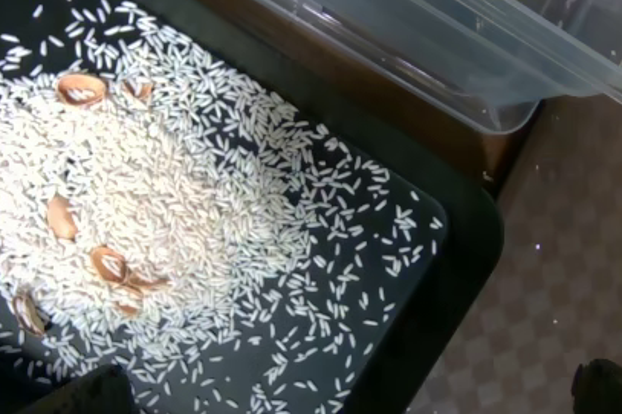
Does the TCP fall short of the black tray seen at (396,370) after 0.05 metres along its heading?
yes

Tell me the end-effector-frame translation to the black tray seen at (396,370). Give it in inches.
right: 0.9 inches / down: 3.9 inches / forward: 4.2 inches

